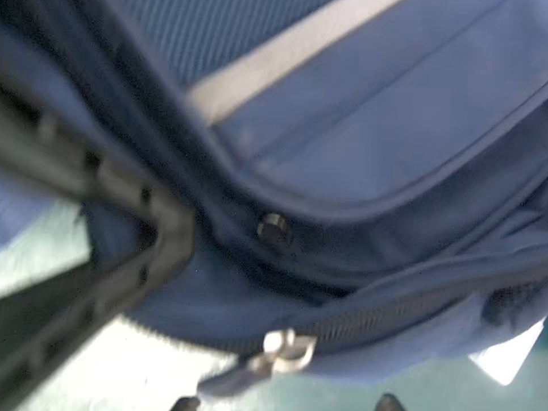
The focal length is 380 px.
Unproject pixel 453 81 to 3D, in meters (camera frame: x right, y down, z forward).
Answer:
(0.061, -0.040, 0.128)

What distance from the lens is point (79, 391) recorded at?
204 mm

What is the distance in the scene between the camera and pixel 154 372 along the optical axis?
215 millimetres

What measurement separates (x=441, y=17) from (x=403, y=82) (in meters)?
0.027

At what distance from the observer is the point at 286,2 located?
108mm

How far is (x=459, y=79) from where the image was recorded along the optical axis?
0.128m

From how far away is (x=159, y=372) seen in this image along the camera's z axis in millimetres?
215

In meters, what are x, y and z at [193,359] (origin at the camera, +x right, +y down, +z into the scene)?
(-0.045, 0.082, 0.220)

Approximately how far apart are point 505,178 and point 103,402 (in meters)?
0.217

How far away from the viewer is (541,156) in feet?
0.496

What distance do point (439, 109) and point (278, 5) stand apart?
0.062 m

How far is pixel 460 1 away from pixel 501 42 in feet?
0.068

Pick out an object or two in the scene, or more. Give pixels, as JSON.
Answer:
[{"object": "student bag", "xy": [402, 106]}]

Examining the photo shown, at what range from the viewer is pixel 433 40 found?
128 millimetres

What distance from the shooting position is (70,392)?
20.3 cm
